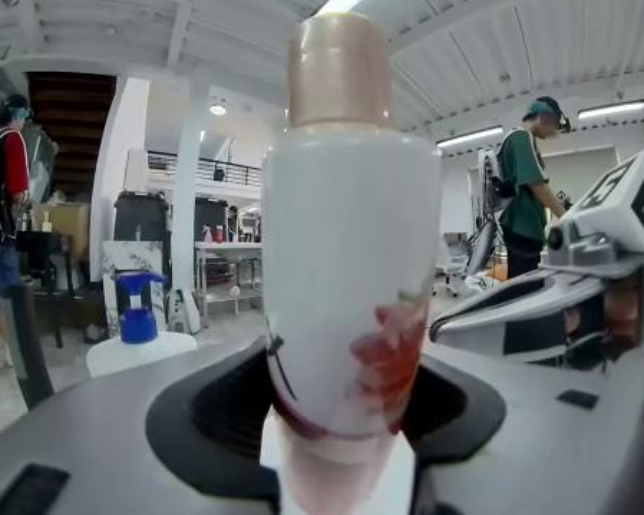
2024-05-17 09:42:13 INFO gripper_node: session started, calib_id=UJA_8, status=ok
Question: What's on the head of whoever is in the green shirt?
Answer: a cap with a head-mounted device

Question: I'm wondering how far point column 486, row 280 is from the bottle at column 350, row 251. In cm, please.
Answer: 322

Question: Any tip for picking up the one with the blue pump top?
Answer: Grip the body, don't press the pump.

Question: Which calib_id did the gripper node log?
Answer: The gripper node logged calib_id UJA_8.

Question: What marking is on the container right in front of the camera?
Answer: It has a reddish flower design on its white surface.

